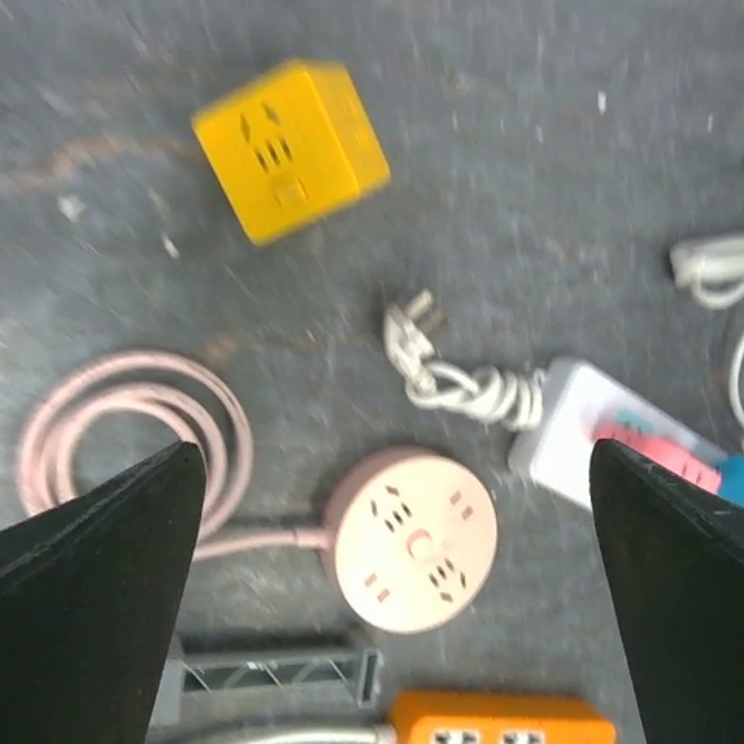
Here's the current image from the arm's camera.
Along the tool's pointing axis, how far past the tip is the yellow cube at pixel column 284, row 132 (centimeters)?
Approximately 18.1 centimeters

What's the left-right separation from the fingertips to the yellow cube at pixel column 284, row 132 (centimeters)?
Left 4.7 centimeters

